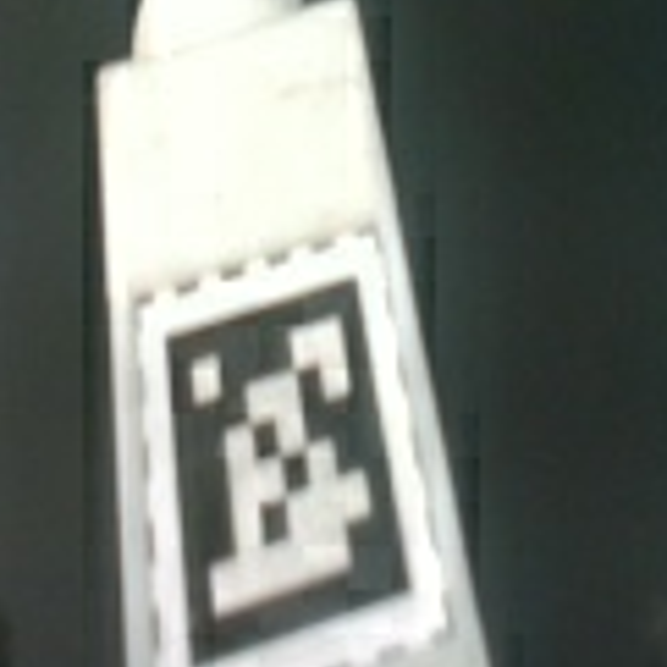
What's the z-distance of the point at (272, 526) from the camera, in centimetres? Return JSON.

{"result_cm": 7.9}

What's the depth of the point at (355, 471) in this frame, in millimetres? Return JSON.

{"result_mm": 81}

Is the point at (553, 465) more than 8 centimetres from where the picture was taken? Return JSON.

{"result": true}

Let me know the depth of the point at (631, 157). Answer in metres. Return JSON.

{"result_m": 0.134}

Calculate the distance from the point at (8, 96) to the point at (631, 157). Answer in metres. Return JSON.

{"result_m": 0.098}

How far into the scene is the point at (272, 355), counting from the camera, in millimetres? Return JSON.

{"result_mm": 85}

